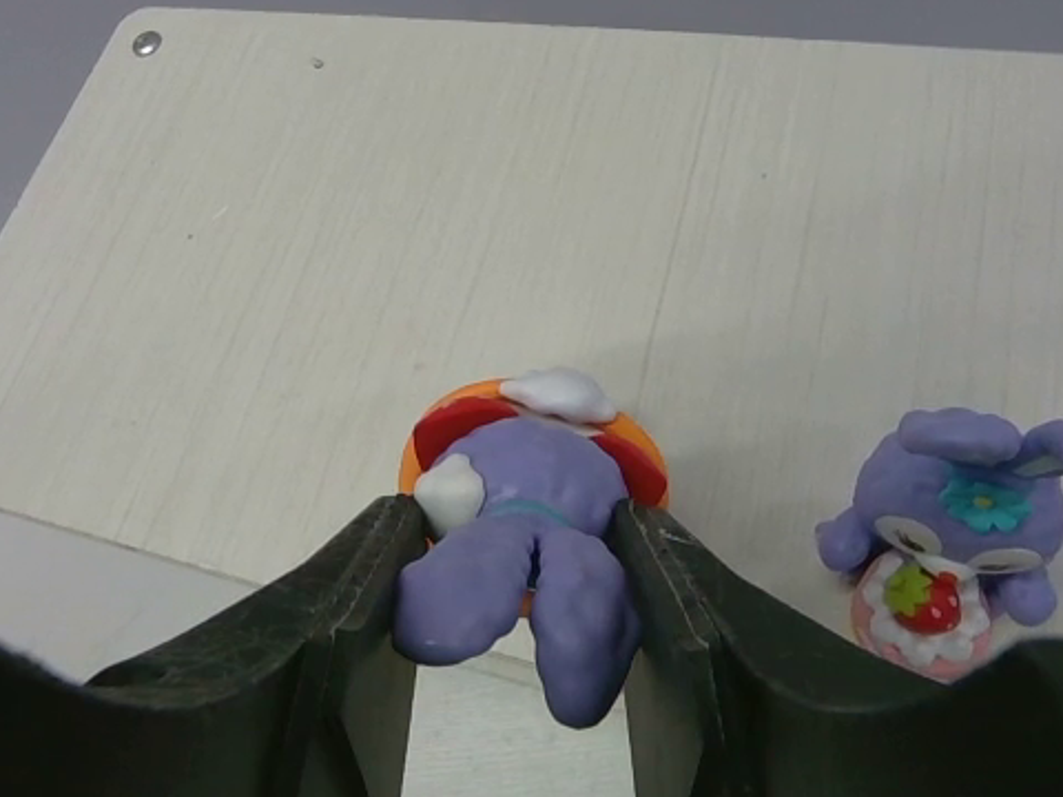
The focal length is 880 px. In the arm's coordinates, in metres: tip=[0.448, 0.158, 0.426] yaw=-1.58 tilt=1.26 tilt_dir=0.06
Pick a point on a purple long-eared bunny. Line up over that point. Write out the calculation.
Purple long-eared bunny: at (962, 492)
Spot straight below the gripper: (505, 465)
Error right in the picture ≈ 0.076 m
Error up in the picture ≈ -0.005 m
Picture right, in the arm's axes = (cos(yaw), sin(yaw)) = (cos(-1.58), sin(-1.58)) = (-0.009, -1.000)
Picture up, in the arm's axes = (-sin(yaw), cos(yaw)) = (1.000, -0.009)
Move = error right * picture right + error up * picture up = 0.076 * (-0.009, -1.000) + (-0.005) * (1.000, -0.009) = (-0.006, -0.076) m
Target = tip + move = (0.448, 0.158) + (-0.006, -0.076) = (0.442, 0.082) m
Length of the move = sqrt((-0.006)^2 + (-0.076)^2) = 0.076 m
Lined up before moving (within 0.02 m)? 0.076 >= 0.02, so no
